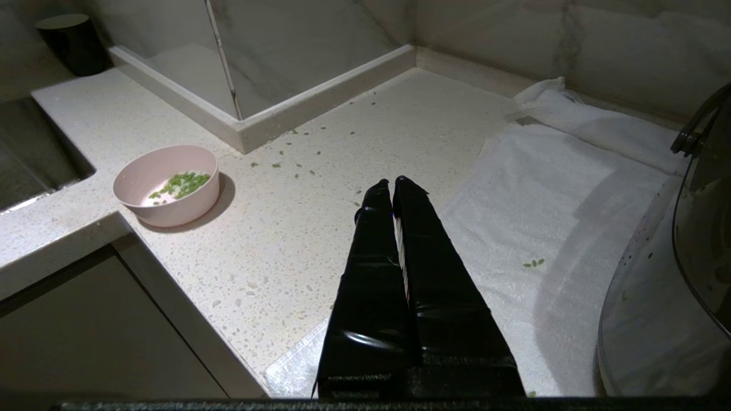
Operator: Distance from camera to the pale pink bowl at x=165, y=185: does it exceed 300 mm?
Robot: yes
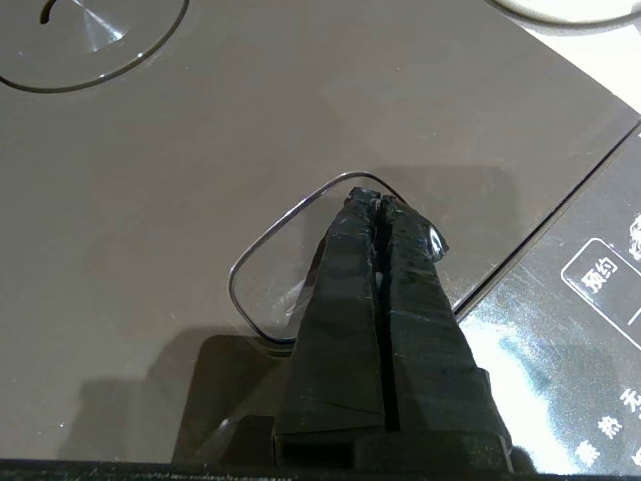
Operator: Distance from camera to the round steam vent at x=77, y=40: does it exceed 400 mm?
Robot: no
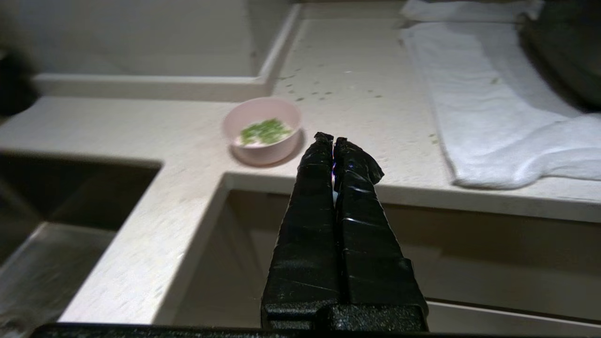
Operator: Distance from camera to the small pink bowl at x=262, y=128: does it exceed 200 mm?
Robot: yes
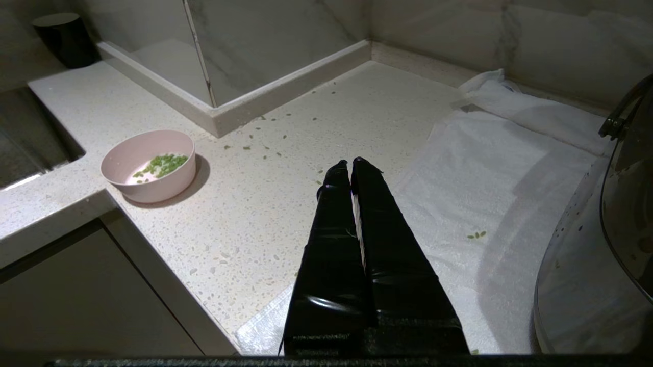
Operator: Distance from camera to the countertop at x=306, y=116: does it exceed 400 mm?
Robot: yes
